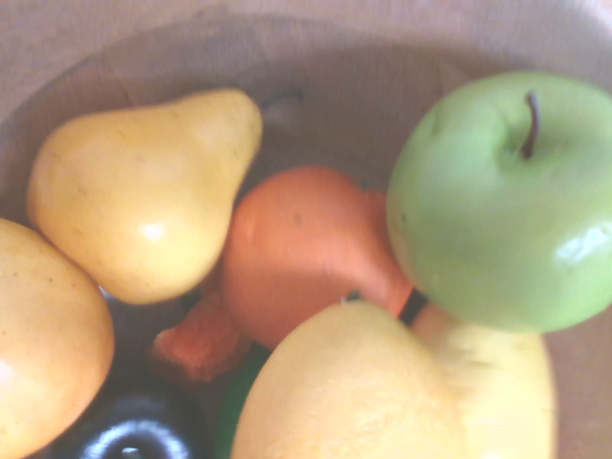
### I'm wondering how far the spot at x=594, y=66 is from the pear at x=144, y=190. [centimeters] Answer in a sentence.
A straight line from the pear at x=144, y=190 to the spot at x=594, y=66 would be 16.5 centimeters long.

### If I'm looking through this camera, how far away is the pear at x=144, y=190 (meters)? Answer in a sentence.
Relative to the camera, the pear at x=144, y=190 sits at a depth of 0.190 meters.

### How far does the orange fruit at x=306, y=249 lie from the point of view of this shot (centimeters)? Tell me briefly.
The orange fruit at x=306, y=249 sits 20.3 centimeters from the camera.

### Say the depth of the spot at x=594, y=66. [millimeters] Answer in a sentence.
In camera coordinates, the spot at x=594, y=66 has a depth of 212 millimeters.

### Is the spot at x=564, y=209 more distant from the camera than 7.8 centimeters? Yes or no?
yes

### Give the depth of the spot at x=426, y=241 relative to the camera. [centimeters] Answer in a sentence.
The z-distance from the camera to the spot at x=426, y=241 is 18.2 centimeters.

